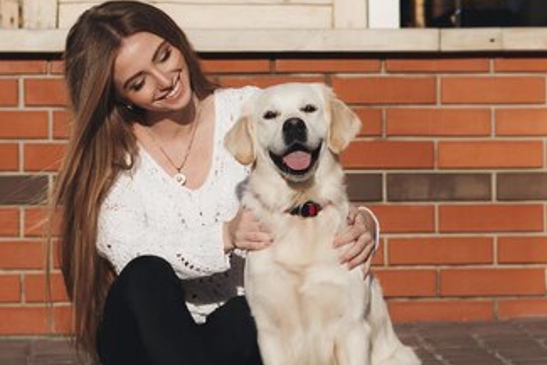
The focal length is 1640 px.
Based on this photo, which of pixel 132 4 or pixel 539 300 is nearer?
pixel 132 4

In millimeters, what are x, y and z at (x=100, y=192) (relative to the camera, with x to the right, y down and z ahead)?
(-524, 30, 4974)

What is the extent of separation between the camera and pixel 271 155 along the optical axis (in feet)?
15.3

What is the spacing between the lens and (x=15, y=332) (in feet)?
22.1

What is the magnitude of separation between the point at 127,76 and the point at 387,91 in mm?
2052

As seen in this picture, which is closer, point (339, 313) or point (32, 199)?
point (339, 313)

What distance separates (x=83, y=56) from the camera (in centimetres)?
500

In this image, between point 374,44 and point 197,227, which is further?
point 374,44

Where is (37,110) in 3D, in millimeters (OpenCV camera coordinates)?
(-958, -294, 6692)

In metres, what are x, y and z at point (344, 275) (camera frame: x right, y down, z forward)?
(0.20, 0.26, 4.65)

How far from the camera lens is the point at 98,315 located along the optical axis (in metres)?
5.11

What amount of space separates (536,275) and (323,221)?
241cm

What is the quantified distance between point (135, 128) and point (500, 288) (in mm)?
2266

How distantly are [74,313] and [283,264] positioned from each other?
2.70 ft

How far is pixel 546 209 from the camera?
6.87 m

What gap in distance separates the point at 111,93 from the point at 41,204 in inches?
69.3

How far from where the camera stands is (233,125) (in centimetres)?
488

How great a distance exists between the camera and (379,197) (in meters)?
6.82

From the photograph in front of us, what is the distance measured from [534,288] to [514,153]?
571mm

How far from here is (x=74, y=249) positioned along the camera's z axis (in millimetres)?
5028

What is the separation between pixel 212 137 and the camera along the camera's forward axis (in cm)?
517
